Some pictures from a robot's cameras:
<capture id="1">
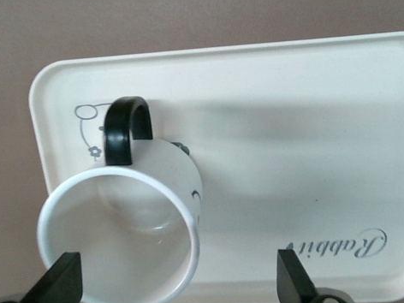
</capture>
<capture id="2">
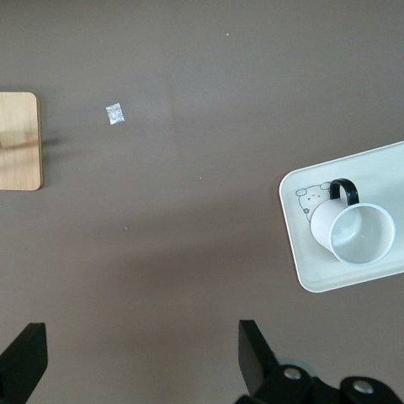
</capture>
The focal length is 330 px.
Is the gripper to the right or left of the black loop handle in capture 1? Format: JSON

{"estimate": "right"}

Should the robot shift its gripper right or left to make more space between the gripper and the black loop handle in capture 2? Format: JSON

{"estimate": "left"}

